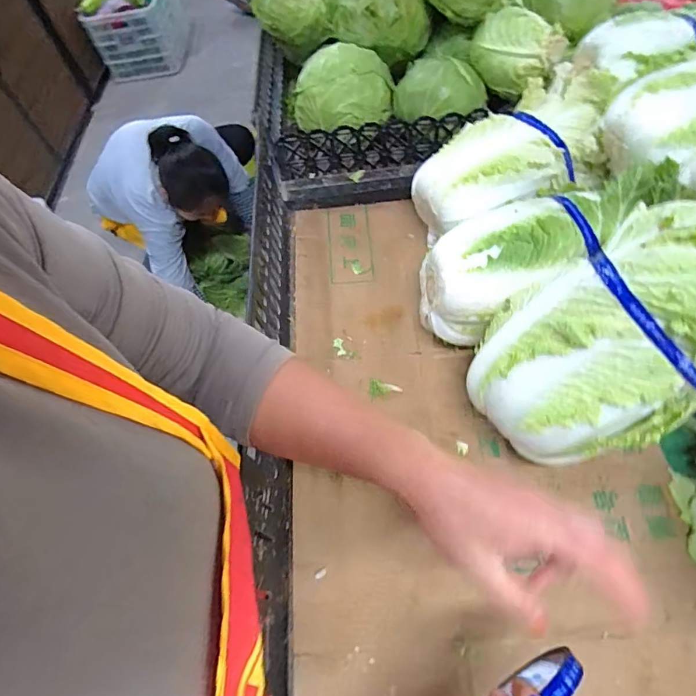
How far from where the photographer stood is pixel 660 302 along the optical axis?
375mm

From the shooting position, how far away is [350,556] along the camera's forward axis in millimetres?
521

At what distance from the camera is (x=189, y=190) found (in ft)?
3.99

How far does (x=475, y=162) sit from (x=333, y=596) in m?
0.57

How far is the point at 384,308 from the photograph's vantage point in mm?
685

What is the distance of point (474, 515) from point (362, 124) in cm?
66.5

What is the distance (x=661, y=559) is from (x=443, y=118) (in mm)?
672

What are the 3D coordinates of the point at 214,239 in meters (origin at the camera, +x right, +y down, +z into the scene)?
(-0.526, -0.434, 1.840)

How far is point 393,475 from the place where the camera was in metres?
0.32

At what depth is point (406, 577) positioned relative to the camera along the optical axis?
0.51 metres

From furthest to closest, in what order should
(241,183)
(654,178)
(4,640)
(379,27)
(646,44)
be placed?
(241,183) → (379,27) → (646,44) → (654,178) → (4,640)

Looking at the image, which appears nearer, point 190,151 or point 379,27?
point 379,27

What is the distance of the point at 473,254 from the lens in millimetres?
543

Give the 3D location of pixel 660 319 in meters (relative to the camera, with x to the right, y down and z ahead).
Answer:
(0.262, -0.025, 0.377)

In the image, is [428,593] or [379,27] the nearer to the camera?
[428,593]

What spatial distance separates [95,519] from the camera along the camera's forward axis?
186 millimetres

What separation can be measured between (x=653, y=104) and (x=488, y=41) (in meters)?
0.29

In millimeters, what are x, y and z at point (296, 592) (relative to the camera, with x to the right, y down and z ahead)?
(-54, 260, 507)

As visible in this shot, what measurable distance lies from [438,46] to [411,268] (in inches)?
17.58

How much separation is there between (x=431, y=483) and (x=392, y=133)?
64.0cm

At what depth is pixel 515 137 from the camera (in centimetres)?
62.1

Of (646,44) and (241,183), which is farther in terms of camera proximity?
(241,183)

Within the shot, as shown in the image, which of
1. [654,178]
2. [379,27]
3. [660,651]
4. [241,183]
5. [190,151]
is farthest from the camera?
[241,183]
